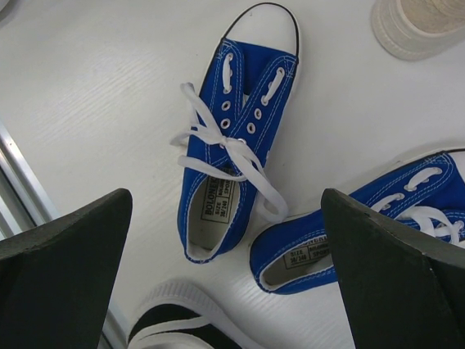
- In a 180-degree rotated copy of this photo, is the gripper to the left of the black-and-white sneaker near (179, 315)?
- yes
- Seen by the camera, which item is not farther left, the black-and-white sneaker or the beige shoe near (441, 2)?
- the beige shoe
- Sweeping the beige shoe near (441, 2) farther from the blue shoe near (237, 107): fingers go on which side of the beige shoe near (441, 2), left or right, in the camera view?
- left
